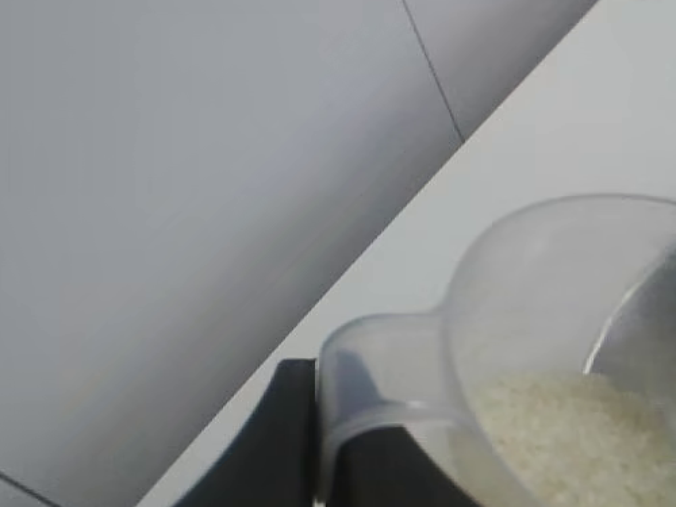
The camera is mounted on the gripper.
How far apart, point to point, are pixel (330, 275) and pixel (365, 31)?
A. 268 mm
B. 577 mm
C. 183 mm
D. 393 mm

C

how far is it pixel (452, 194) to pixel (23, 333)
A. 128 mm
B. 275 mm

B

What's the z-distance of pixel (479, 187) from the camera?
A. 221 mm
B. 441 mm
C. 880 mm

B

Report the depth value at pixel (91, 499).
A. 1048 mm
B. 703 mm
C. 472 mm

C

How far do you reckon pixel (479, 187) is from pixel (19, 95)?
A. 593 mm
B. 271 mm
C. 1298 mm
D. 124 mm

B

Pixel (452, 194) or pixel (19, 95), farther from camera?
A. pixel (19, 95)
B. pixel (452, 194)

B

